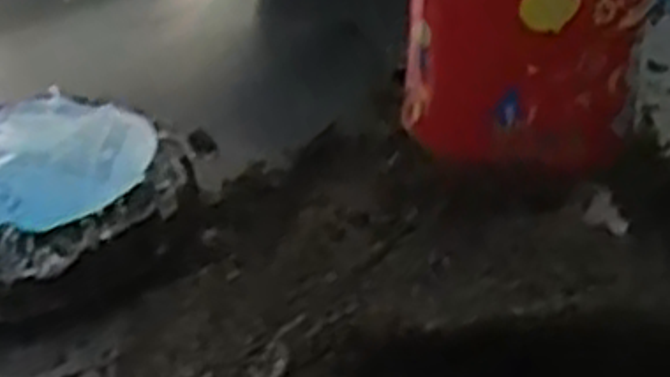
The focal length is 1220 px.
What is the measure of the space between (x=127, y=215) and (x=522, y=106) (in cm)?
25.3

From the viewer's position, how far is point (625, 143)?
0.809 m

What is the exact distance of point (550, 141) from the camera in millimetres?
777

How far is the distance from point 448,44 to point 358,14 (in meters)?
0.276

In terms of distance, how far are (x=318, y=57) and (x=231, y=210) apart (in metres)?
0.312

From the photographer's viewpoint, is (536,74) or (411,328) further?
(536,74)

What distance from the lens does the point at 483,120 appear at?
77.5 centimetres

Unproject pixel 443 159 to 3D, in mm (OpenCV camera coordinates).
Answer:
(70, -19, 787)

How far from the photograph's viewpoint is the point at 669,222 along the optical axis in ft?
2.488

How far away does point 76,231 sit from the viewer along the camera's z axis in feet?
2.159

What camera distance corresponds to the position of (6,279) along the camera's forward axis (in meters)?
0.646

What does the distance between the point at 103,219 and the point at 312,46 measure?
0.415 m

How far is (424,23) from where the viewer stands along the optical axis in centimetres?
79.3

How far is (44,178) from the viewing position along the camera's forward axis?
0.685m

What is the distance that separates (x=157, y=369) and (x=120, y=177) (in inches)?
7.61

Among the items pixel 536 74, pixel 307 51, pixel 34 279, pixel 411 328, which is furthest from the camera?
pixel 307 51

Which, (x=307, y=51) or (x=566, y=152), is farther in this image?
(x=307, y=51)

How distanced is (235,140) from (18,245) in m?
0.373

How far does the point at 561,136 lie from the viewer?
776 mm

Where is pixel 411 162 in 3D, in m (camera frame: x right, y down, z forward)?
(0.050, -0.017, 0.803)

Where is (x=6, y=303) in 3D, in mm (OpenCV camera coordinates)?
(-174, 61, 645)

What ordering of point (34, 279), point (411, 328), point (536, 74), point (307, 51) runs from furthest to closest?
point (307, 51) > point (536, 74) > point (34, 279) > point (411, 328)

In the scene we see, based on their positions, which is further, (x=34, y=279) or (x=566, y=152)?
(x=566, y=152)
